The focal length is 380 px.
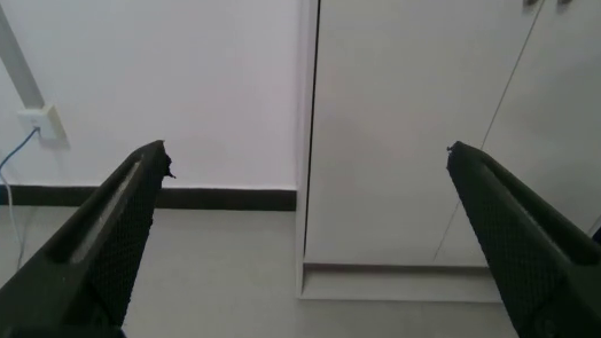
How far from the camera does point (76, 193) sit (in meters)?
0.751

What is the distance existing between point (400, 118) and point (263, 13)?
281mm

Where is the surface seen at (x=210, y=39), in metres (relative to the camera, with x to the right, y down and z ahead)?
(-0.143, -0.204, 0.578)

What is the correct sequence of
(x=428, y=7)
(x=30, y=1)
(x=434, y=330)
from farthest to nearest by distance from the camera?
1. (x=434, y=330)
2. (x=30, y=1)
3. (x=428, y=7)

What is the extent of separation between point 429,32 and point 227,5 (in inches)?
12.58

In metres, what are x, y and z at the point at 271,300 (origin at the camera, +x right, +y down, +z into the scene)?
(-0.054, 0.233, 0.658)

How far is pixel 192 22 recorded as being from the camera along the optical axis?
0.561m

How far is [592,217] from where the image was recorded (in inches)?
21.09

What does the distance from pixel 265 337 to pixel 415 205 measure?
326 millimetres

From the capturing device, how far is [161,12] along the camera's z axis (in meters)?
0.550

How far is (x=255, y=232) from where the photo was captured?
75.9cm

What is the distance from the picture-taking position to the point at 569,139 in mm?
450

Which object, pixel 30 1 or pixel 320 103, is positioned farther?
pixel 30 1

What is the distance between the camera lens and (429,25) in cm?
35.6

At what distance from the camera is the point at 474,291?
68.9cm

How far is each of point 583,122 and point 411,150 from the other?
19.1cm

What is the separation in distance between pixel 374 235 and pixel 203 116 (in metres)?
0.358

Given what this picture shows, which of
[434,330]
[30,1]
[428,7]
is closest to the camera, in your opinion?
[428,7]

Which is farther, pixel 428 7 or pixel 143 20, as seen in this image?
pixel 143 20

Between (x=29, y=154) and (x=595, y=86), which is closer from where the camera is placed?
(x=595, y=86)

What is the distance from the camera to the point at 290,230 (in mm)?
762

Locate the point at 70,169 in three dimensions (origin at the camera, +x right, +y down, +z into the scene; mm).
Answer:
(-465, 0, 723)

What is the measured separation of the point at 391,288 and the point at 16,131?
2.453 feet
